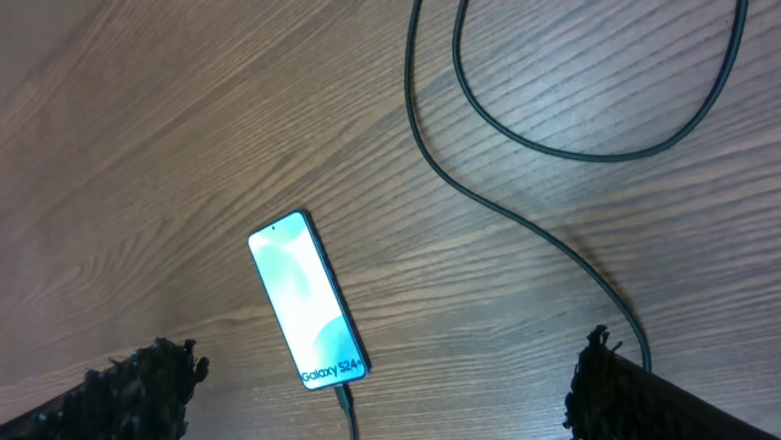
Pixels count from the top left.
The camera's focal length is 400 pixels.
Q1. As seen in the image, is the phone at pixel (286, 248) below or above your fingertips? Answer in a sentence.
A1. The phone at pixel (286, 248) appears above the fingertips in the image.

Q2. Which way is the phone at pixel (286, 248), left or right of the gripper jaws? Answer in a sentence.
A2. From the hand's current position, the phone at pixel (286, 248) is to the left.

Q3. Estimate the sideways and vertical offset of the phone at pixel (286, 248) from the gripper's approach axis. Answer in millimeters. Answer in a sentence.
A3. The alignment correction needed for the phone at pixel (286, 248) in the gripper's frame is 94 mm left and 105 mm down.

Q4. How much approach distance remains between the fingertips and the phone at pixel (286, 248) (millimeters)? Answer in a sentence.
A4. The approach-axis offset between the TCP and the phone at pixel (286, 248) is 247 mm.

